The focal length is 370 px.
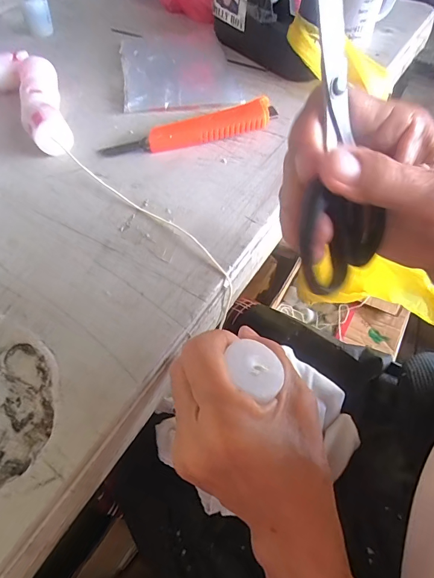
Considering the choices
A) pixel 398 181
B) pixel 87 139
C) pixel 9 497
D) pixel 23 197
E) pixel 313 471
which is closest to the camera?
pixel 398 181

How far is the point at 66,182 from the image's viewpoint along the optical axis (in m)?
0.342

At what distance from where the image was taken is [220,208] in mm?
325

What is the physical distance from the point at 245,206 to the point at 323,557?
254 millimetres

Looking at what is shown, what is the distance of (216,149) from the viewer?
37.0 cm

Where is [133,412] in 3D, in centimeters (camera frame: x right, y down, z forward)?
(-5.4, 8.0, 23.8)

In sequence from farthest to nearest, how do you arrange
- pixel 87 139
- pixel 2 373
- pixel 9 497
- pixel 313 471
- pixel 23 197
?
pixel 87 139 → pixel 23 197 → pixel 2 373 → pixel 9 497 → pixel 313 471

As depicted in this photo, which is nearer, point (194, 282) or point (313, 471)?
point (313, 471)

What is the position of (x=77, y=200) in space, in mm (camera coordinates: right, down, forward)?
(-125, -80, 329)

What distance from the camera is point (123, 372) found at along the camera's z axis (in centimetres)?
23.9

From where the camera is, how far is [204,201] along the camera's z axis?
1.073 feet

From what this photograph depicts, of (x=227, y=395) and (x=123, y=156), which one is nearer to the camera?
(x=227, y=395)

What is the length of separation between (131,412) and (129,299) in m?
0.079

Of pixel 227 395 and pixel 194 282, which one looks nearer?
pixel 227 395

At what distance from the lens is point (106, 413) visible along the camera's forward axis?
0.226 metres

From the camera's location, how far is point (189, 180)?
1.116 ft

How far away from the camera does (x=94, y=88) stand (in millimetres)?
447

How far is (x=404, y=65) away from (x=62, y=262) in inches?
22.61

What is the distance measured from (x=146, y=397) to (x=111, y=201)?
17.7 centimetres

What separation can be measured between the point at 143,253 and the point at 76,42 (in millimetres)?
464

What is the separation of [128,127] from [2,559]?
37.3cm

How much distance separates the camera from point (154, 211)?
31.9 cm

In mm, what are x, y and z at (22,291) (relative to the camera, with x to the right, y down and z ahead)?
(-144, 2, 272)
